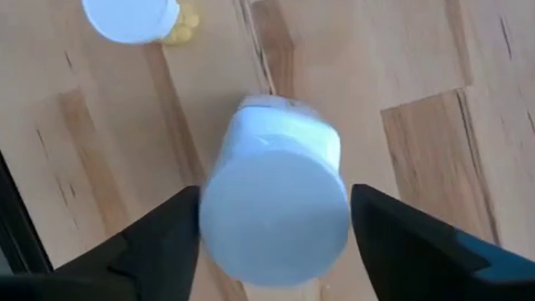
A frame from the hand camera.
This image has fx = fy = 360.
The gap from the gripper tips to the round white cap at (274, 213) is around 2.0 centimeters.
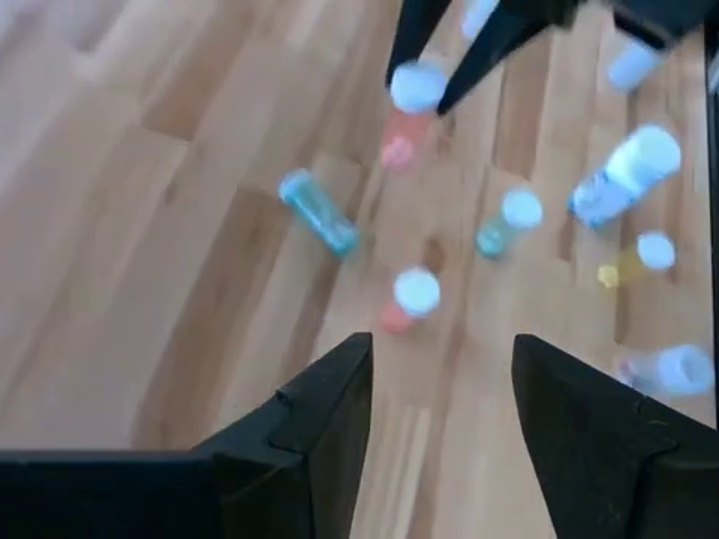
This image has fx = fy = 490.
The gap from the gripper tips to the white-capped vial at (519, 217) is around 23.6 centimeters.
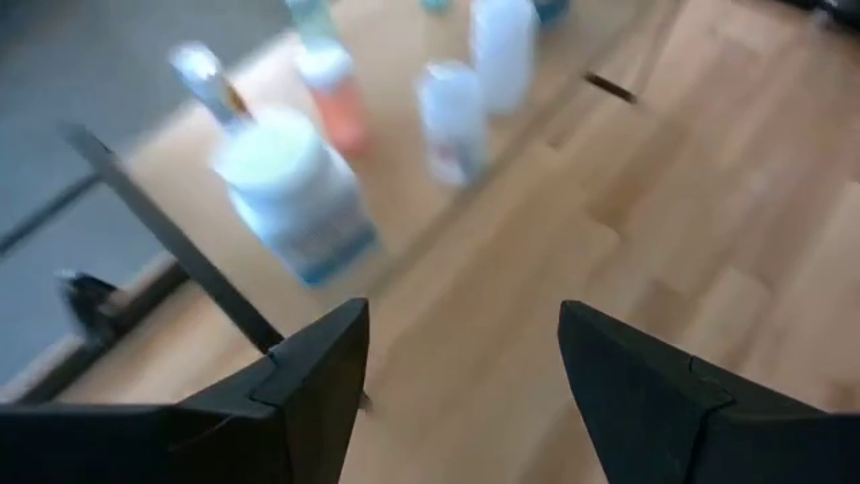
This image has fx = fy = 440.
The gap from the gripper tips to the big white bottle at (503, 26) is around 17.6 centimeters.
